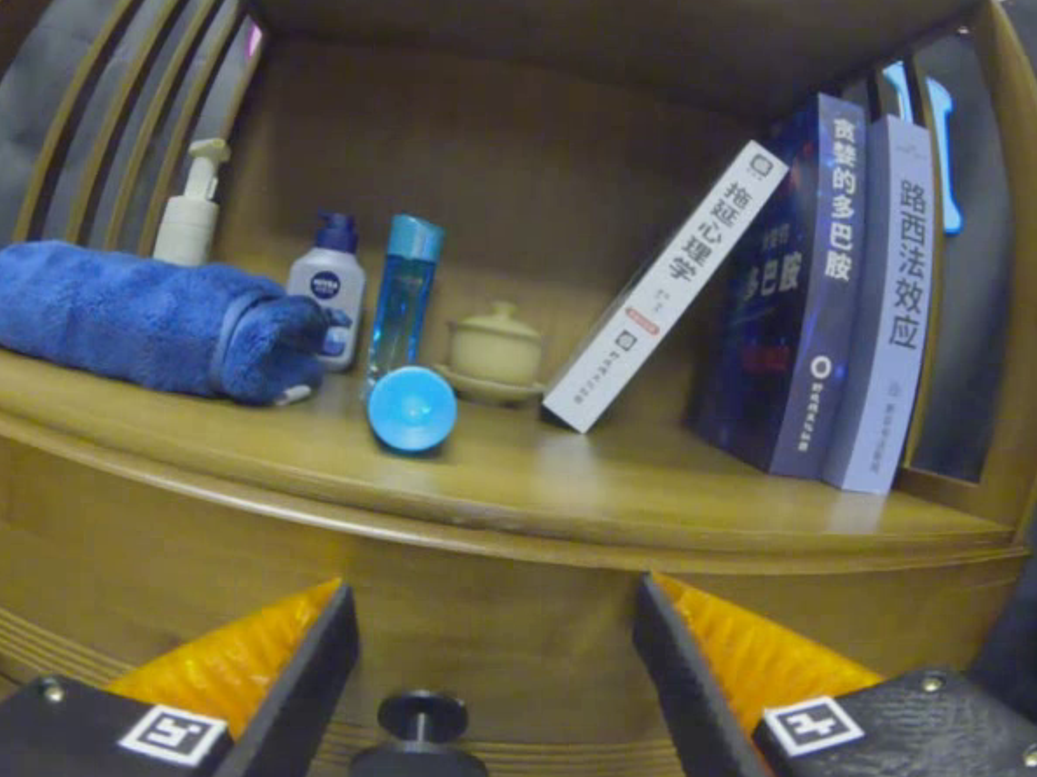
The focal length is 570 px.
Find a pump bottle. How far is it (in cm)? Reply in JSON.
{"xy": [189, 210], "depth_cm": 38.3}
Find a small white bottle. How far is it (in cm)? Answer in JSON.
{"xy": [327, 283], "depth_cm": 42.1}
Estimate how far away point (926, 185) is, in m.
0.25
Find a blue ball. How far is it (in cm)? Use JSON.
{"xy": [412, 409], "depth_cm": 20.8}
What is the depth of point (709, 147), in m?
0.51
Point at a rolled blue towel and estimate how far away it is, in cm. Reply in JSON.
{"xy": [154, 323], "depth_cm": 20.5}
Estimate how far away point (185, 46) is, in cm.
32.3
